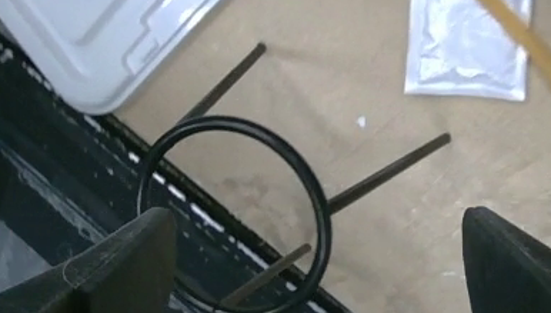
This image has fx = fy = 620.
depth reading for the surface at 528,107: 299 mm
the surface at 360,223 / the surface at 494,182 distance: 78 mm
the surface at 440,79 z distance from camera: 309 mm
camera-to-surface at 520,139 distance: 304 mm
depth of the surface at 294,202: 363 mm
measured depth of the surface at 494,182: 314 mm
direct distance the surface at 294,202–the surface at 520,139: 131 mm
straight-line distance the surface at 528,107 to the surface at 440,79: 46 mm
